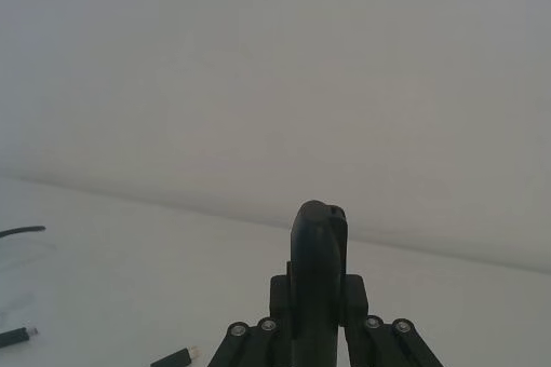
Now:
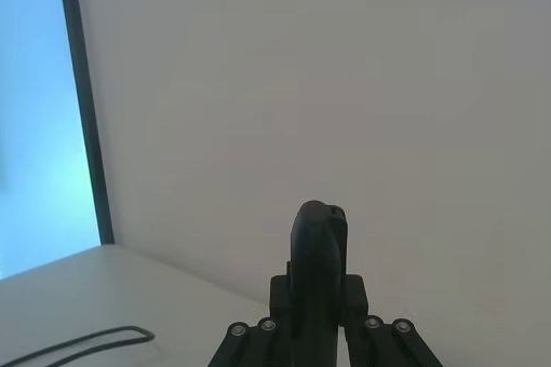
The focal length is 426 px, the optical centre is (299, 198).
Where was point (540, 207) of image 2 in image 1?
[359, 92]
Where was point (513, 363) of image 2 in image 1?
[349, 216]
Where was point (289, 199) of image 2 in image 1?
[160, 104]
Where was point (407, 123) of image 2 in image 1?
[257, 28]
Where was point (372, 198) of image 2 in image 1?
[233, 96]
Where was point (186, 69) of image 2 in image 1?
out of view
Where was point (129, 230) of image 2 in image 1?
out of view
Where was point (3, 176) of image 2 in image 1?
out of view
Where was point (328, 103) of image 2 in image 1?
[188, 11]
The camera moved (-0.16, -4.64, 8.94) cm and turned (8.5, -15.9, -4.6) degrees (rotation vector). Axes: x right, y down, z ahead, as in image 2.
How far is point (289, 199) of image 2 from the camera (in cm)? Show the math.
In image 1: (160, 104)
Lens distortion: small
With the camera's turn undone = (160, 104) rotated by (-8.5, 15.9, 4.6) degrees = (289, 166)
Disparity in y = 166 - 199 = -33 px
Pixels from centre = 166 - 198 = -32 px
Depth = (focal length · move down - pixels from centre · move ahead) / disparity = (426 · (-4.64) - (-32) · 8.94) / (-33) = (-1976.64 - (-286.08)) / (-33) = -1690.56 / (-33) = 51.2 cm
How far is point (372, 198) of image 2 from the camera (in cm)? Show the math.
In image 1: (233, 96)
Lens distortion: small
With the camera's turn undone = (233, 96) rotated by (-8.5, 15.9, 4.6) degrees = (358, 161)
Disparity in y = 161 - 198 = -37 px
Pixels from centre = 161 - 198 = -37 px
Depth = (focal length · move down - pixels from centre · move ahead) / disparity = (426 · (-4.64) - (-37) · 8.94) / (-37) = (-1976.64 - (-330.78)) / (-37) = -1645.86 / (-37) = 44.5 cm
